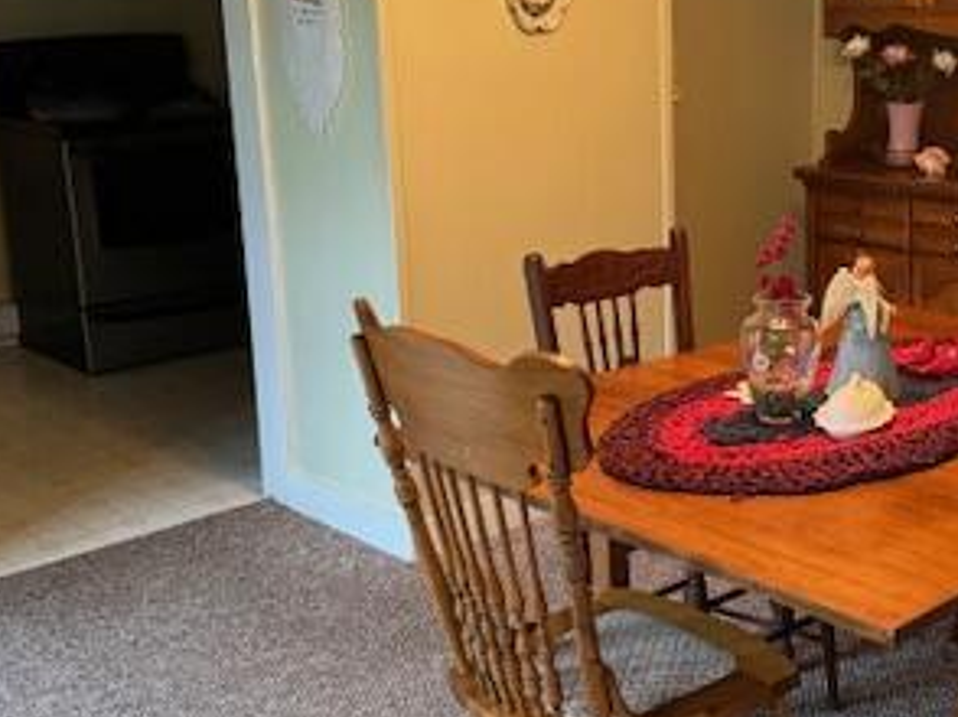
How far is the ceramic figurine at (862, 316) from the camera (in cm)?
243.9
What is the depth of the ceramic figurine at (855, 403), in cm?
233.0
